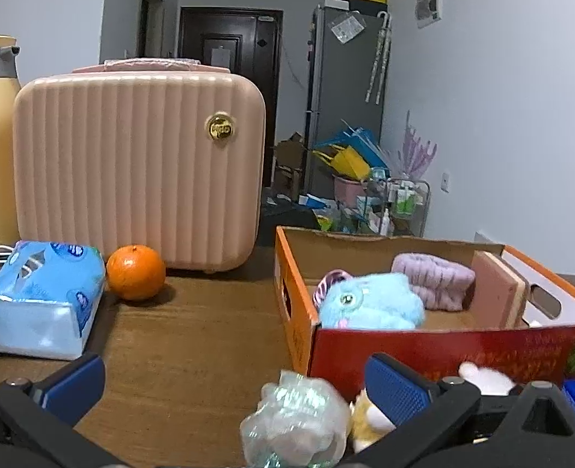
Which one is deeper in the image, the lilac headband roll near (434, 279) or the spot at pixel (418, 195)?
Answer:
the spot at pixel (418, 195)
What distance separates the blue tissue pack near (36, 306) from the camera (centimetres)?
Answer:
26.7 centimetres
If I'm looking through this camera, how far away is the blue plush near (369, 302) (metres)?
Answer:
0.314 metres
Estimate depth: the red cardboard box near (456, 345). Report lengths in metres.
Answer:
0.274 metres
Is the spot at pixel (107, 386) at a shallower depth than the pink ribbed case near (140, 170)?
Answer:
yes
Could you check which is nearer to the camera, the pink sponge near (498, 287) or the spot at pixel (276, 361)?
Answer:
the spot at pixel (276, 361)
